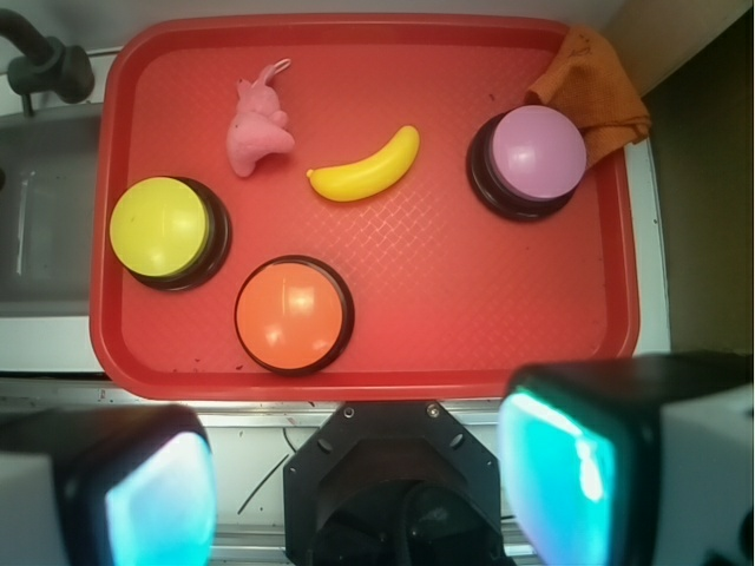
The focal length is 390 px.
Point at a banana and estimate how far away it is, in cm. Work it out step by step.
Pixel: (367, 169)
Endpoints: (318, 193), (419, 146)
Apparent span = √((419 − 318)² + (193 − 146)²) = 111 px
Physical span ≈ 8.4 cm
Distance from the camera = focal length × physical span / apparent span = 390 × 8.4 / 111 = 29.5 cm
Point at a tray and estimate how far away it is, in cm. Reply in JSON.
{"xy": [472, 318], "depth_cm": 29.2}
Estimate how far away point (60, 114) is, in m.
0.304
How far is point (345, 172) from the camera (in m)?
0.279
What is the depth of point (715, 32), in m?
0.197
